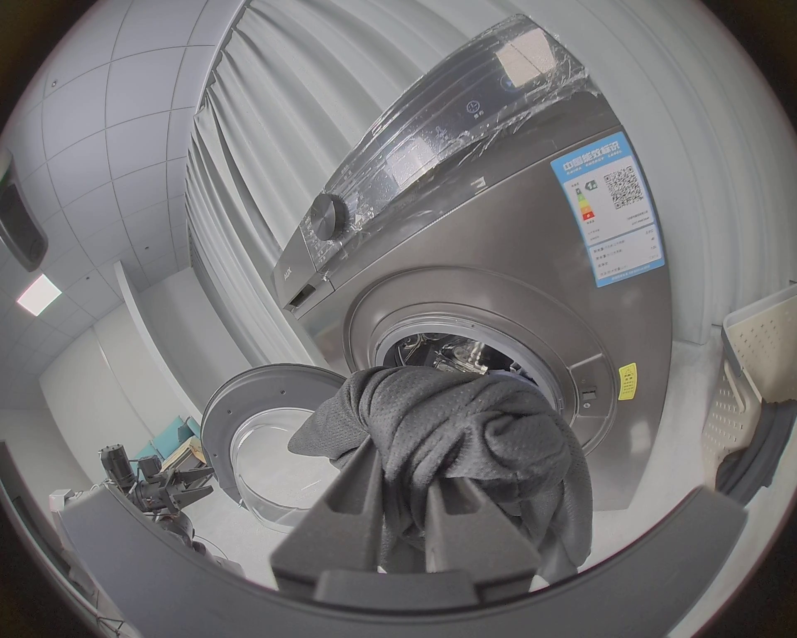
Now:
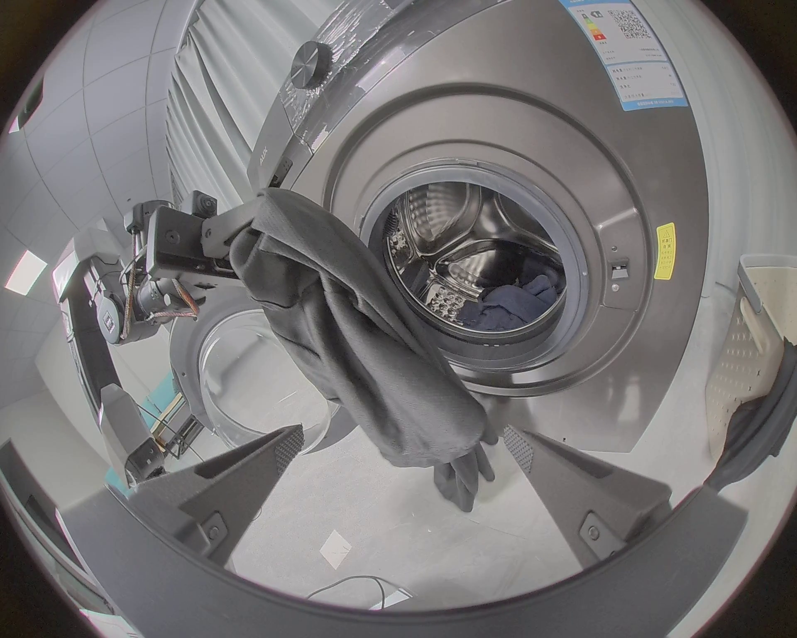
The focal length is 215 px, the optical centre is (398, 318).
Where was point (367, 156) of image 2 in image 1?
[381, 301]
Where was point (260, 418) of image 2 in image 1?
[284, 495]
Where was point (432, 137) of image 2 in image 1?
[435, 298]
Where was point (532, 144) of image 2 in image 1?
[516, 312]
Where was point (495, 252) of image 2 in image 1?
hidden
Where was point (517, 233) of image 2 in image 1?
hidden
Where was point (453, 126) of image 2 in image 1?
[452, 293]
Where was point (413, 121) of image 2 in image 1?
[419, 284]
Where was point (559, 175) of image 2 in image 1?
[538, 334]
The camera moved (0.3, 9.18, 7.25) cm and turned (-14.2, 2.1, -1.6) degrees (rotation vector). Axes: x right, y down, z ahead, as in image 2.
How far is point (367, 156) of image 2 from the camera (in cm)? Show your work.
Match in image 1: (381, 301)
Lens distortion: too large to triangulate
Estimated depth ≈ 21.6 cm
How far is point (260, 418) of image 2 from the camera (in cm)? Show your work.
Match in image 1: (284, 495)
Lens distortion: too large to triangulate
Estimated depth ≈ 40.5 cm
